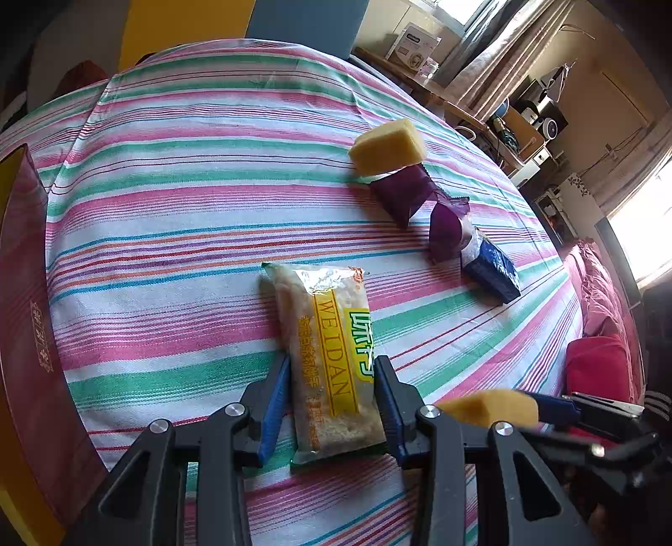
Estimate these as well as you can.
[request] Order the point at <412, 161> and the point at <470, 157> by distance to the camera: which is closest?
[reply] the point at <412, 161>
[request] Find the depth of the point at <135, 388>. Give it in meters.
[reply] 0.086 m
[request] Which is nearer to the camera, would you say: the point at <392, 380> or the point at <437, 118>?
[reply] the point at <392, 380>
[request] Estimate the distance that separates the point at <437, 118> and the point at <412, 161>. Give it in meters.
[reply] 0.433 m
[request] In this photo, does the point at <191, 319> lie less than 0.23 m from the point the shot was taken from? True or false?
[reply] true
[request] What is the Euclidean distance between the point at <392, 380> and the point at <191, 319>? Give it in meters.
[reply] 0.097 m
